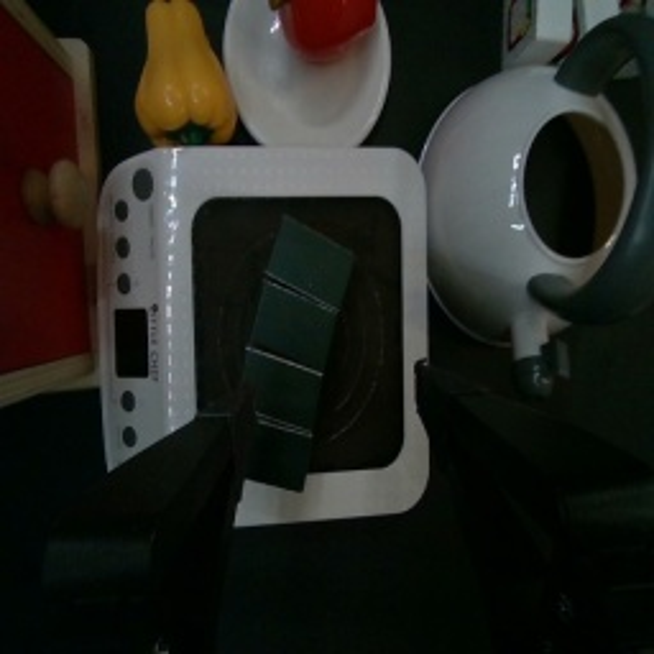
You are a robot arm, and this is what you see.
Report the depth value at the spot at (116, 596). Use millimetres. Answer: 68 mm
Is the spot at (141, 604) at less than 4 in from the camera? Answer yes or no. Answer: Yes
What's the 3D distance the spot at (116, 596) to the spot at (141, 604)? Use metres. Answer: 0.004 m
